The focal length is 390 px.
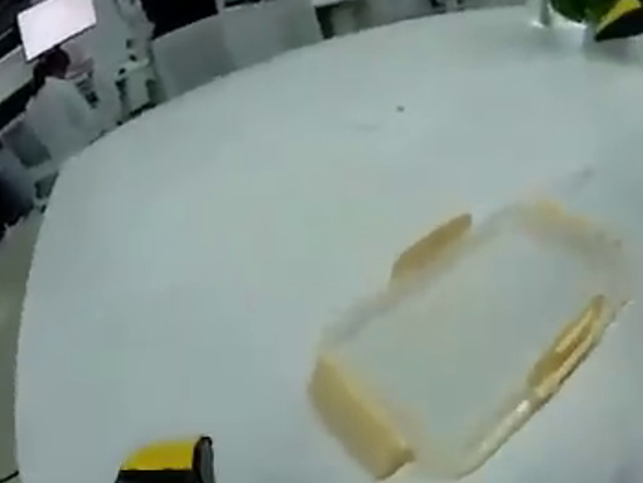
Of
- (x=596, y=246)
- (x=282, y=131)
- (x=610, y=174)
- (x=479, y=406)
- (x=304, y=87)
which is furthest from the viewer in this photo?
(x=304, y=87)

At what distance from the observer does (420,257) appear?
0.685 feet

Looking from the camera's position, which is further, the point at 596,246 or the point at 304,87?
the point at 304,87

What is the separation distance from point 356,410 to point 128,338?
184 mm

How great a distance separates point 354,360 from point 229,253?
0.477 feet

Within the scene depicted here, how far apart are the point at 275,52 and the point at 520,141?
792 millimetres

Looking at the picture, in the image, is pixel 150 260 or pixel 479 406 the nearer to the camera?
pixel 479 406

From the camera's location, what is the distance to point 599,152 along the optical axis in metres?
0.288

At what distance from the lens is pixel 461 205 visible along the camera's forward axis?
0.897 feet

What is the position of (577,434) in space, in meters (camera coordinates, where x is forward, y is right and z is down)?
(0.130, 0.108, 0.088)

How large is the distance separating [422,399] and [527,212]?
0.523 feet

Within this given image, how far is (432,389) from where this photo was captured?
0.172 metres

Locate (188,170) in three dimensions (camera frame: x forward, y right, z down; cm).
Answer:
(45.4, -16.6, -8.4)

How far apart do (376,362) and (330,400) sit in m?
0.032

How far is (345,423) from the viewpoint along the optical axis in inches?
6.78

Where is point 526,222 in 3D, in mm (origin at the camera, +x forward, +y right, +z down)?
(241, 139, -14)

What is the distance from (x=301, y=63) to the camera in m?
0.767

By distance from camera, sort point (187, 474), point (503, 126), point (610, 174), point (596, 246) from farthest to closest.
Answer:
point (503, 126), point (610, 174), point (596, 246), point (187, 474)

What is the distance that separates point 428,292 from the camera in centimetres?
21.9

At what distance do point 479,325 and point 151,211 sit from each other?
351 mm

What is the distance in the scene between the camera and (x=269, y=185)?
36.5 cm

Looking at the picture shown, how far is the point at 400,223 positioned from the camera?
27.4cm

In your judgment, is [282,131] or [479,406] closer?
[479,406]
